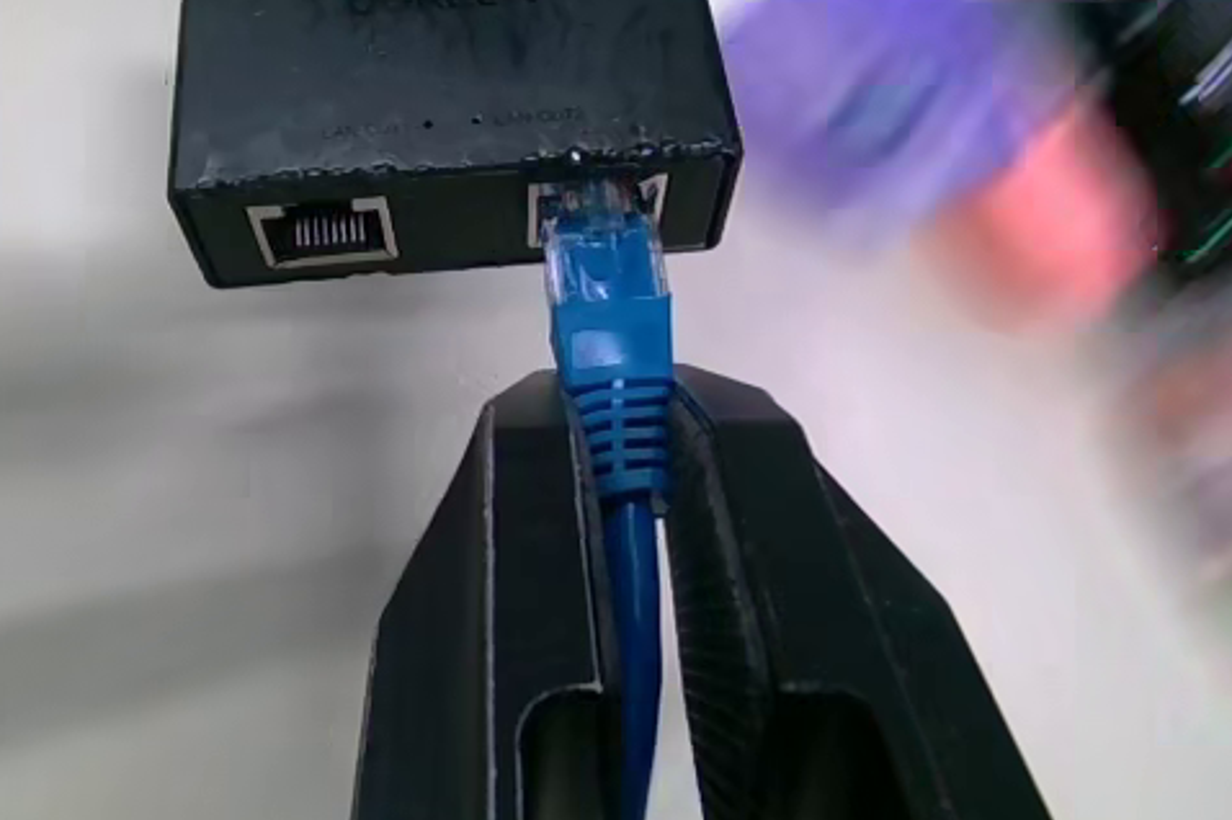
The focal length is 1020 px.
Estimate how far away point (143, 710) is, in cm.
12.8
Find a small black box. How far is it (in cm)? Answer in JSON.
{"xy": [426, 39], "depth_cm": 11.0}
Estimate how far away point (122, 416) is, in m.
0.145
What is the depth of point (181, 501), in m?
0.144
